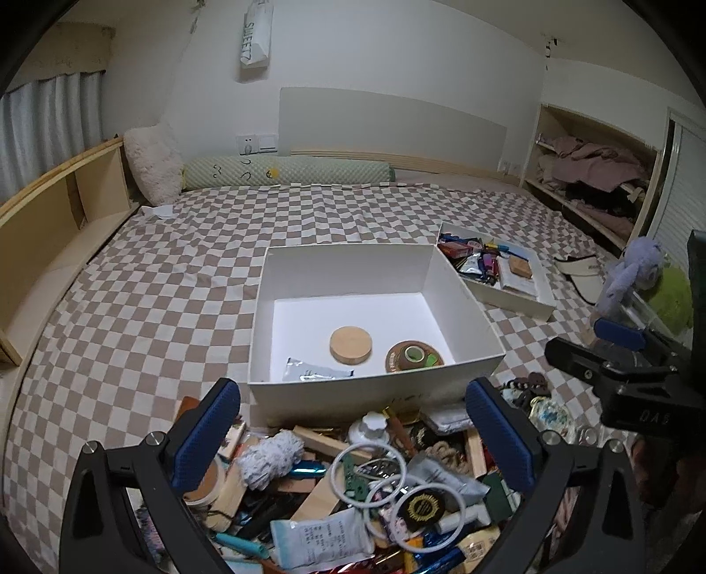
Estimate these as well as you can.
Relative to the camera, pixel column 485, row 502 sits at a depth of 8.5 in.
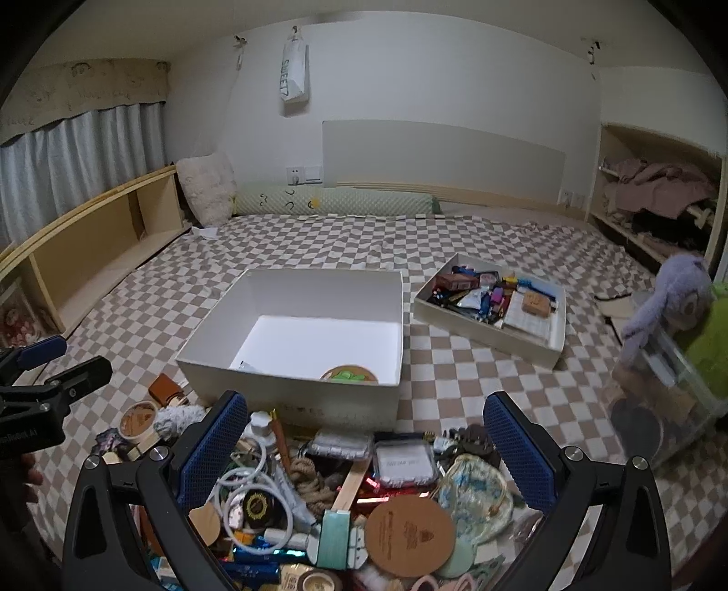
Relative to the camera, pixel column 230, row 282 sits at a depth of 27.3 in.
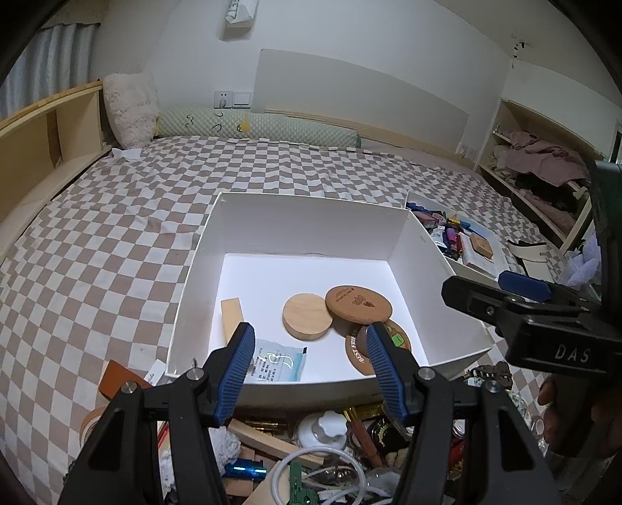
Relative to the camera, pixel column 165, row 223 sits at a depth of 16.0 in.
